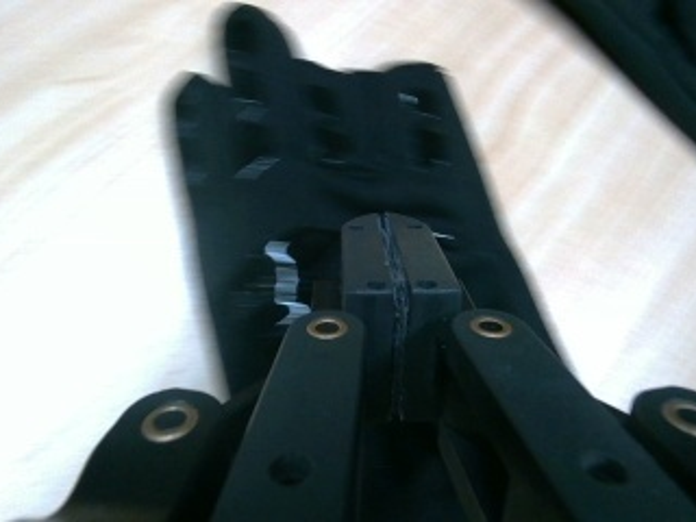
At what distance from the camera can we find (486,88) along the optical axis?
0.594ft

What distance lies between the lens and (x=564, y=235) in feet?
0.52

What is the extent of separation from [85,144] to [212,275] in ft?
0.23

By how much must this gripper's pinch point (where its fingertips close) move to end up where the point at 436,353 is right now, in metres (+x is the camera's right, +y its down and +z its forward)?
(0.006, 0.015, -0.026)

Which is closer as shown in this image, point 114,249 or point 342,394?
point 342,394

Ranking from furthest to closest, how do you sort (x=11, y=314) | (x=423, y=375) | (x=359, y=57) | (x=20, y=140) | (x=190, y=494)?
1. (x=359, y=57)
2. (x=20, y=140)
3. (x=11, y=314)
4. (x=423, y=375)
5. (x=190, y=494)

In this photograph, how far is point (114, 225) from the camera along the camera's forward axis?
0.484ft

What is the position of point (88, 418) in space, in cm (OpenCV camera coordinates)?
(-7.0, 4.3, 12.7)

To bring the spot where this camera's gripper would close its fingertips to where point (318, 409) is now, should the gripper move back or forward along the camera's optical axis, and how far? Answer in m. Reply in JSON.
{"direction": "back", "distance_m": 0.053}

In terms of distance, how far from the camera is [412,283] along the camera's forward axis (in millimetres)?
84

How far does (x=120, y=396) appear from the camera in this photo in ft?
0.42

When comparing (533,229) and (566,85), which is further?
(566,85)

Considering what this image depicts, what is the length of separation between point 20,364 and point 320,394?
112 millimetres

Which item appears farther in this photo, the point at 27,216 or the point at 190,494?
the point at 27,216

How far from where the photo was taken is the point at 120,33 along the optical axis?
0.575ft

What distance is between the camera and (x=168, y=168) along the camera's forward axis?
6.15 inches

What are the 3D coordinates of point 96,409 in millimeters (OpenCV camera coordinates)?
(-68, 41, 128)

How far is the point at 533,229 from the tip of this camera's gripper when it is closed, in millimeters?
73

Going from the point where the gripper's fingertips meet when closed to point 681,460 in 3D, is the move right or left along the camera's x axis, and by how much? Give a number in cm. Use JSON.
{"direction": "right", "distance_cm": 2.8}

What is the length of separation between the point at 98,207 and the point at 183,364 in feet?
0.19

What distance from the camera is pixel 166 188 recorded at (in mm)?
153

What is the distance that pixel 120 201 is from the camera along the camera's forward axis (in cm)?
15.0

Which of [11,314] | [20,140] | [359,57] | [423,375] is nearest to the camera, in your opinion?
[423,375]

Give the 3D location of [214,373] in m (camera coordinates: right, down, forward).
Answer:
(-0.036, 0.030, 0.128)

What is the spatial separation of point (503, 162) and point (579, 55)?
0.07 metres

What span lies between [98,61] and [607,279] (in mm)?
193

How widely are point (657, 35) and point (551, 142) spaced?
7.7cm
